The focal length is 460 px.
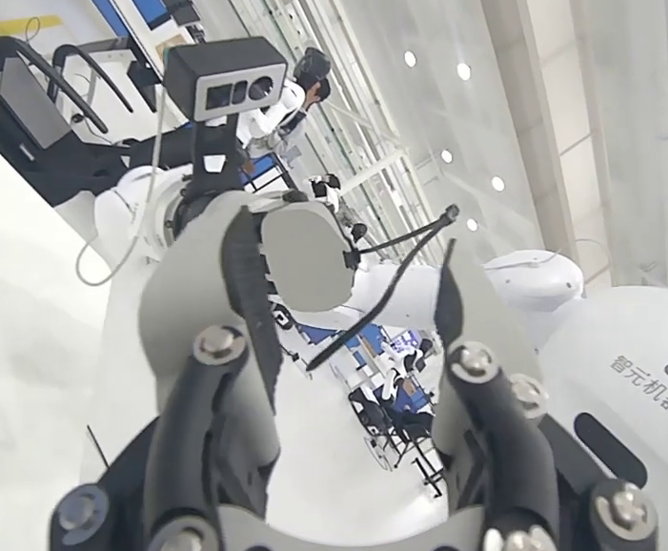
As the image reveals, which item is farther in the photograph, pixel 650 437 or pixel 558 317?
pixel 558 317

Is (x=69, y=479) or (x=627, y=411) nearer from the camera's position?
(x=627, y=411)

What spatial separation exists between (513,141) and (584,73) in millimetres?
1138

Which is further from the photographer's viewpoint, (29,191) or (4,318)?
(29,191)

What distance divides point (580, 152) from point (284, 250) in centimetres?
488.2

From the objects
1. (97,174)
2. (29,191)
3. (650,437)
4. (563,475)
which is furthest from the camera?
(97,174)

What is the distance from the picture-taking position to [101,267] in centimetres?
68.6

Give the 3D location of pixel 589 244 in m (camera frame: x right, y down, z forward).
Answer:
(2.790, -0.334, 4.836)

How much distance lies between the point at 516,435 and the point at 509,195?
588.4 cm

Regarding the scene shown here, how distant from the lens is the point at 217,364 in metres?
0.084

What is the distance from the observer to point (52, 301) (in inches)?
20.76

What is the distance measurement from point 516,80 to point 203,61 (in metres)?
4.926

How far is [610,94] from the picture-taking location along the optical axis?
3.731 metres

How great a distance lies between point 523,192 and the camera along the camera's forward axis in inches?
206.59

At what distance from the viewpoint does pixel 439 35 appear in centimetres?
469.1

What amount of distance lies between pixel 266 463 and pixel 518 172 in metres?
5.617

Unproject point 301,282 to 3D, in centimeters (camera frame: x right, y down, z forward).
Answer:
(-1.6, 0.4, 23.9)

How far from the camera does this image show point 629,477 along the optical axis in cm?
32.9

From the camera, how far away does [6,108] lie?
43.27 inches

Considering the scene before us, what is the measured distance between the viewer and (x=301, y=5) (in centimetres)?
525.8

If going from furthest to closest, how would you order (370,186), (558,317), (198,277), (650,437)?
(370,186) → (558,317) → (650,437) → (198,277)

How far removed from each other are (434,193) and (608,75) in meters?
2.936

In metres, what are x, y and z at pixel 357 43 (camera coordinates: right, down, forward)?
(0.292, -2.852, 5.412)
